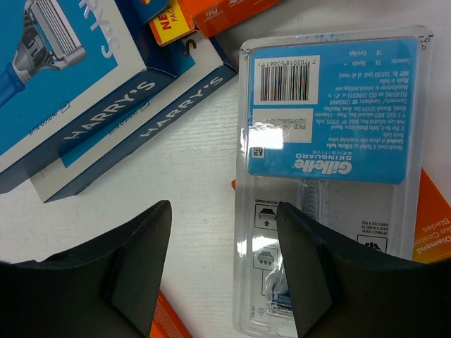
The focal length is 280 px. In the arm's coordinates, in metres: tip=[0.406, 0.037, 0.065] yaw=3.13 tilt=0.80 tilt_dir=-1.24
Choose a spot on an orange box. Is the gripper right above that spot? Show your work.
Orange box: at (168, 325)
Going straight down, the gripper lands at: (238, 189)
Error right in the image ≈ -0.062 m
Error up in the image ≈ -0.122 m
Image right, in the arm's axes = (cos(yaw), sin(yaw)) = (cos(3.13), sin(3.13)) = (-1.000, 0.012)
Image up, in the arm's axes = (-sin(yaw), cos(yaw)) = (-0.012, -1.000)
Move = error right · image right + error up · image up = -0.062 · (-1.000, 0.012) + (-0.122) · (-0.012, -1.000) = (0.063, 0.121) m
New position = tip + move = (0.406, 0.037) + (0.063, 0.121) = (0.469, 0.158) m
Length of the move = √(0.063² + 0.121²) = 0.136 m
Lined up (within 0.02 m)? 0.136 ≥ 0.02, so no
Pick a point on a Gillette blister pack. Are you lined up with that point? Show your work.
Gillette blister pack: at (332, 119)
Going straight down, the gripper lands at: (238, 189)
Error right in the image ≈ 0.056 m
Error up in the image ≈ 0.045 m
Image right, in the arm's axes = (cos(yaw), sin(yaw)) = (cos(3.13), sin(3.13)) = (-1.000, 0.012)
Image up, in the arm's axes = (-sin(yaw), cos(yaw)) = (-0.012, -1.000)
Move = error right · image right + error up · image up = 0.056 · (-1.000, 0.012) + 0.045 · (-0.012, -1.000) = (-0.057, -0.044) m
New position = tip + move = (0.406, 0.037) + (-0.057, -0.044) = (0.349, -0.007) m
Length of the move = √((-0.057)² + (-0.044)²) = 0.072 m
Lined up (within 0.02 m)? 0.072 ≥ 0.02, so no
